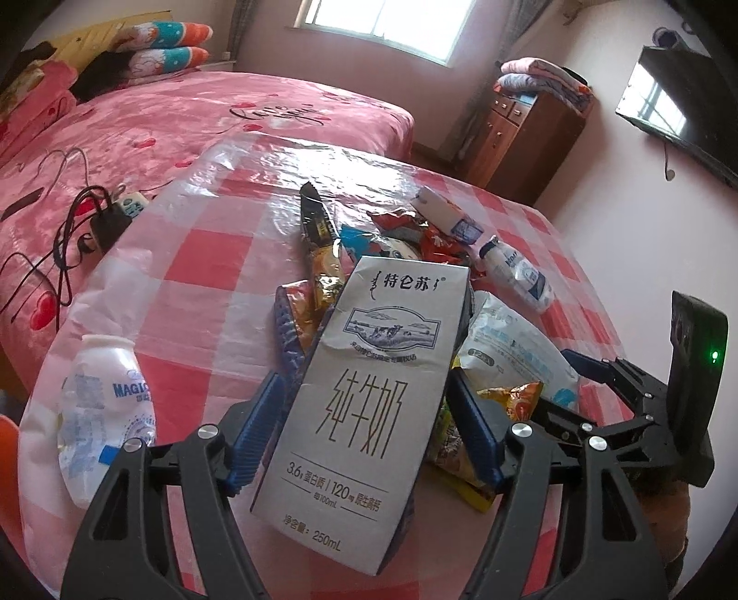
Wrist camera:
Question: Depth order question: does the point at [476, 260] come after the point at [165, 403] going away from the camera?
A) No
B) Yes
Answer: B)

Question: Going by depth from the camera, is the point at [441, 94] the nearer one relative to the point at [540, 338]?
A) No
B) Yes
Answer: A)

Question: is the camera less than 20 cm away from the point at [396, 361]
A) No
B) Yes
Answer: B)

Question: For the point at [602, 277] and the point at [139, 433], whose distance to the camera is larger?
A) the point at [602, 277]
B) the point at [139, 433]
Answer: A)

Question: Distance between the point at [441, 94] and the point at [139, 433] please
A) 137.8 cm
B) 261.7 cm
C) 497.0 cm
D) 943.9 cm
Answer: B)

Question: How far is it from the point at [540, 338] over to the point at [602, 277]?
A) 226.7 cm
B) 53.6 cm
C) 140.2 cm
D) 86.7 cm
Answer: D)

